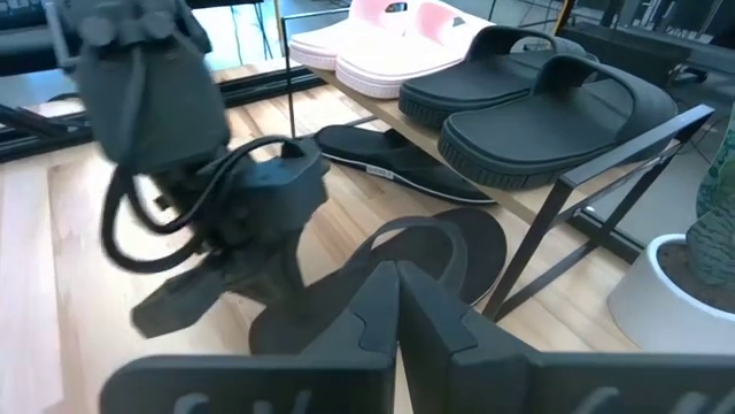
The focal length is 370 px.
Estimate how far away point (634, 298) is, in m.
0.336
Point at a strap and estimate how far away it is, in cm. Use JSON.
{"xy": [455, 270], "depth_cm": 37.1}
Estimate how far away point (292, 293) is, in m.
0.301
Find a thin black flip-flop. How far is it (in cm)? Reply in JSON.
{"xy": [294, 320], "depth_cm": 31.9}
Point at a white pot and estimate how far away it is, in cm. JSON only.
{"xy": [664, 320], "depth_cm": 31.2}
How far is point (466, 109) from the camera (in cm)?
30.5
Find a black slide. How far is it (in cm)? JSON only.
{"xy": [511, 144], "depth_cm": 26.1}
